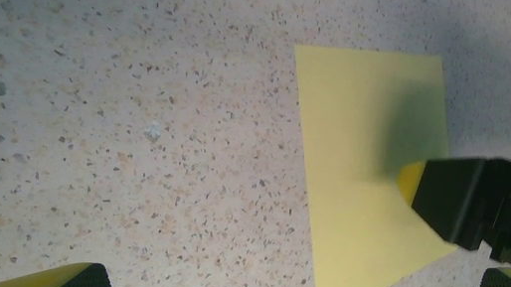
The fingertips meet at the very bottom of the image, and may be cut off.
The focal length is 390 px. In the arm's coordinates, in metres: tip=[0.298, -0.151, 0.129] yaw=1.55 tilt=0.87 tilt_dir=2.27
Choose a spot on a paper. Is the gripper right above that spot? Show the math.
Paper: at (358, 143)
Going straight down, the gripper lands at: (127, 224)
Gap right in the image ≈ 0.168 m
Gap up in the image ≈ 0.045 m
Image right, in the arm's axes = (cos(yaw), sin(yaw)) = (cos(1.55), sin(1.55)) = (0.021, 1.000)
Image up, in the arm's axes = (-sin(yaw), cos(yaw)) = (-1.000, 0.021)
Move = gap right × image right + gap up × image up = 0.168 × (0.021, 1.000) + 0.045 × (-1.000, 0.021) = (-0.041, 0.169) m
Goal = tip + move = (0.298, -0.151) + (-0.041, 0.169) = (0.257, 0.018) m
Length of the move = √((-0.041)² + 0.169²) = 0.174 m
Lined up (within 0.02 m)? 0.174 ≥ 0.02, so no
